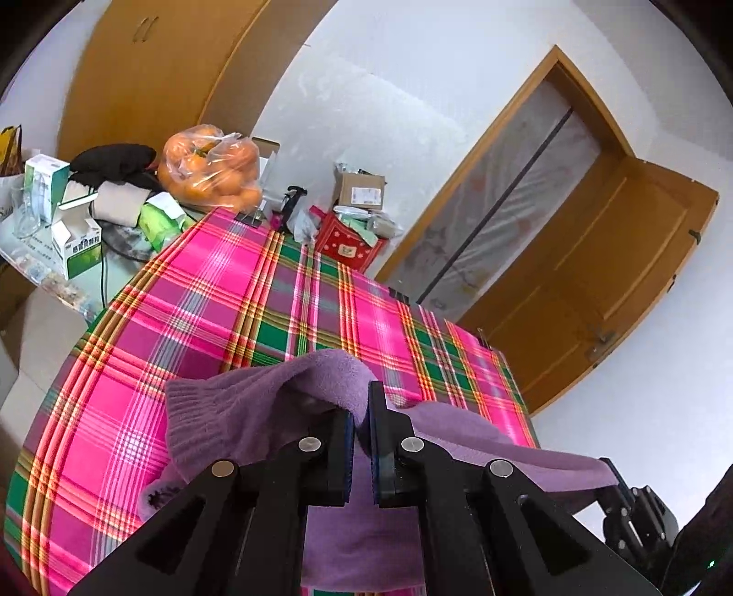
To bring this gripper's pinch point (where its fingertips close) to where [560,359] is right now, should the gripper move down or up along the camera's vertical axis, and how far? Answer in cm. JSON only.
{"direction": "down", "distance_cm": 17.2}

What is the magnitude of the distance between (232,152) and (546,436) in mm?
1801

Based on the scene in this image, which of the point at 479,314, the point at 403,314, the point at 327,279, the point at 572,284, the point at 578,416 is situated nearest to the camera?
the point at 327,279

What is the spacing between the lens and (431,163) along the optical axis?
1.196 metres

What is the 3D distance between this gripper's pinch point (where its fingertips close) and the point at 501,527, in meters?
0.090

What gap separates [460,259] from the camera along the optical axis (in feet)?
5.955

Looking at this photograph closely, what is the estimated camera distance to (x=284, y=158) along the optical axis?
117.1cm

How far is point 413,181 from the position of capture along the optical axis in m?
1.255

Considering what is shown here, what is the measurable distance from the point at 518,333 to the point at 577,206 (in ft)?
3.089

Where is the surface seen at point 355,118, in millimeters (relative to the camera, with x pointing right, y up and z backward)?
(-45, 903, -1064)

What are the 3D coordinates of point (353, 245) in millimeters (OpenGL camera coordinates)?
(-47, 295, -1168)

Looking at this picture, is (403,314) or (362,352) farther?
(403,314)

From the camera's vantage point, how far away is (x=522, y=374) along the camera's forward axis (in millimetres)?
1297

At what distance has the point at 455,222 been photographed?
5.401ft

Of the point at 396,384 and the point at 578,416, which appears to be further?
the point at 578,416

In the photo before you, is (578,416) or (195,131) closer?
(195,131)

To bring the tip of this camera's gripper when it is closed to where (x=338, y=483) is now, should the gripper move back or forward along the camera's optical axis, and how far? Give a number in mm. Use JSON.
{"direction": "back", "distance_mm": 62}

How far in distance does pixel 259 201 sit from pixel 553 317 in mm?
1438

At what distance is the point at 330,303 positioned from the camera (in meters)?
0.435

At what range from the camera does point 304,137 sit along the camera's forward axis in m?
1.116

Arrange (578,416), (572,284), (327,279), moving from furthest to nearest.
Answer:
(572,284)
(578,416)
(327,279)

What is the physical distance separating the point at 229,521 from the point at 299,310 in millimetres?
341

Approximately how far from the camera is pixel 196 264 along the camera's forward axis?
1.076 feet

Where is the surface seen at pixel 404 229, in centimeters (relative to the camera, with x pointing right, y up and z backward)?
(20.6, 44.8, -141.1)

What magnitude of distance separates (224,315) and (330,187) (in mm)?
1156

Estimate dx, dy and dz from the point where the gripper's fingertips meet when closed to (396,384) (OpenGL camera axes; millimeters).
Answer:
(44, -61, -253)

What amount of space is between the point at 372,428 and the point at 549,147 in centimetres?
200.7
